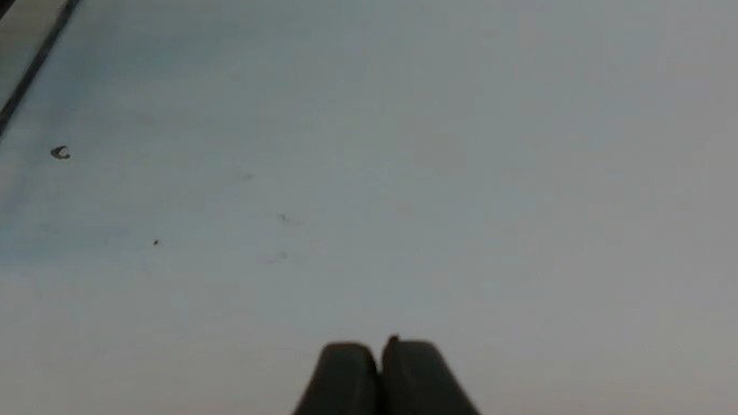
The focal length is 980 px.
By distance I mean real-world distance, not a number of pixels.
Query: Please give distance of pixel (23, 298) from pixel (543, 239).
Result: About 19.3 centimetres
Query: Please give distance of pixel (563, 162) from pixel (465, 142).
Result: About 4.3 centimetres
Query: Please give distance of pixel (657, 374) from pixel (277, 33).
Result: About 26.9 centimetres
Query: Tell me the depth offset from pixel (100, 342) to pixel (543, 239).
Result: About 6.1 centimetres
Query: How far from the camera would you say pixel (277, 33) is?
Result: About 50.7 centimetres
